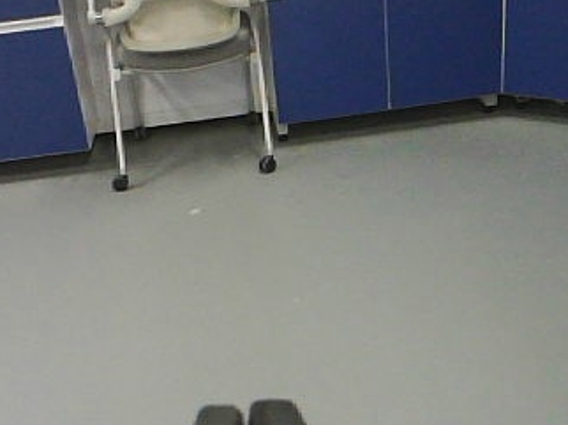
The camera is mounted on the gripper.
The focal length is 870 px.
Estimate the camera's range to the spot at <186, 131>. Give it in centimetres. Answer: Looks like 331.4cm.
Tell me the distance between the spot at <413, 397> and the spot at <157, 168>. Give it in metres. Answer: I'd say 1.549m.
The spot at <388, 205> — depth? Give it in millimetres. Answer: It's 2486mm away.
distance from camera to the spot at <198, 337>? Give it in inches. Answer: It's 75.6in away.
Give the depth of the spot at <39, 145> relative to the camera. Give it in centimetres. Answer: That's 296.0cm.
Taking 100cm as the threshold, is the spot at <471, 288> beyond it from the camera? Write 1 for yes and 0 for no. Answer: 1
